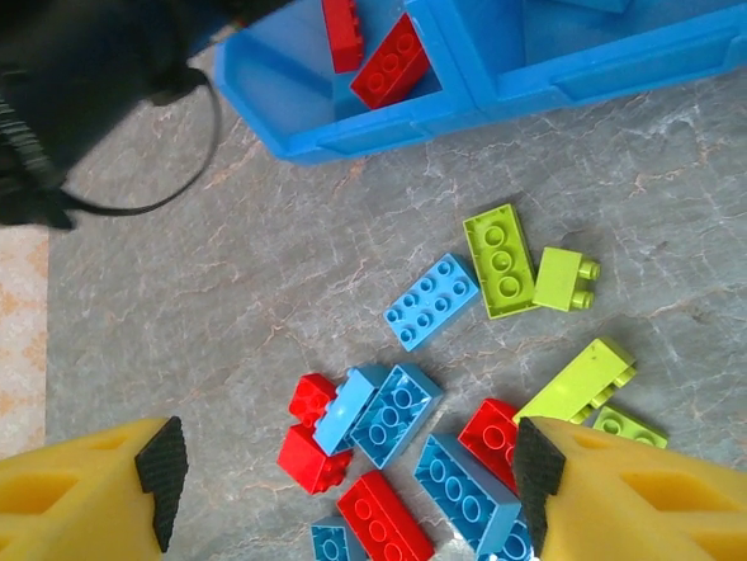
The light blue brick seen at (481,507) stays put; if you carried the yellow-green lego seen at (601,369) there, would you move it right or left across the image?
=> left
is the yellow-green lego seen at (601,369) down or up from the light blue brick seen at (481,507) in the photo? one word answer
=> up
